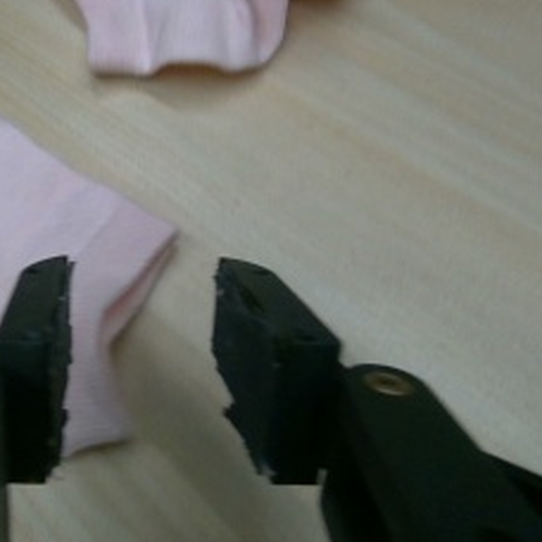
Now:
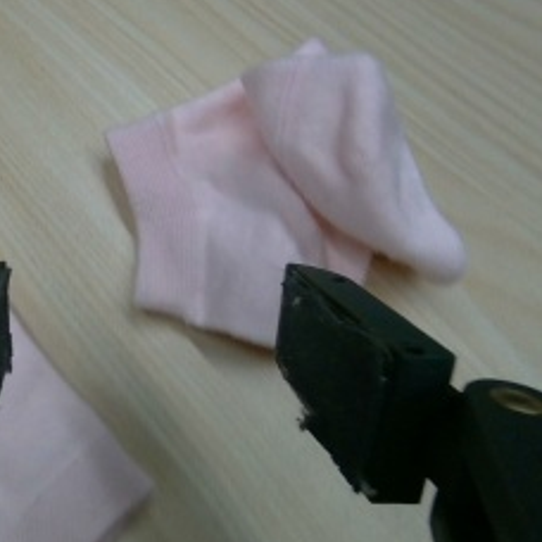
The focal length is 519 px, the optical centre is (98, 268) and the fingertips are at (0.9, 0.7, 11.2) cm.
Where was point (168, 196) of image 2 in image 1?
out of view
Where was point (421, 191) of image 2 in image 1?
out of view
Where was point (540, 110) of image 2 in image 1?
out of view
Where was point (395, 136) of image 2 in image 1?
out of view
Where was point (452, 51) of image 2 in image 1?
out of view
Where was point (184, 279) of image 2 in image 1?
[128, 41]
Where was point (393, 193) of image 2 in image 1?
out of view
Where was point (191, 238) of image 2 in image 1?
[130, 7]
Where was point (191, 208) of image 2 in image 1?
out of view
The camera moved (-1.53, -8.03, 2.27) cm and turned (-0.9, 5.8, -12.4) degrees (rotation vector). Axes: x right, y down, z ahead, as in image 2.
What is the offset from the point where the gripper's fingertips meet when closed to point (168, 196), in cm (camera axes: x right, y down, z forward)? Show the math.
Same point in image 1: out of view, so can't triangulate
Depth by eye ≈ 16.2 cm
Right of the camera = (x - centre x) · depth / focal length = (168 - 98) · 16.2 / 519 = 2.2 cm
Down from the camera = (y - centre y) · depth / focal length = (196 - 268) · 16.2 / 519 = -2.2 cm
Offset = (right, down, depth) - fingertips = (2.2, -2.2, 16.2) - (0.9, 0.7, 11.2) = (1.3, -2.9, 5.0) cm
Between the fingers? no
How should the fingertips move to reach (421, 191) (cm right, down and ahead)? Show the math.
Same point in image 1: out of view, so can't triangulate
Depth by eye ≈ 13.0 cm
Right of the camera = (x - centre x) · depth / focal length = (421 - 98) · 13.0 / 519 = 8.1 cm
Down from the camera = (y - centre y) · depth / focal length = (191 - 268) · 13.0 / 519 = -1.9 cm
Offset = (right, down, depth) - fingertips = (8.1, -1.9, 13.0) - (0.9, 0.7, 11.2) = (7.2, -2.6, 1.8) cm
Between the fingers? no
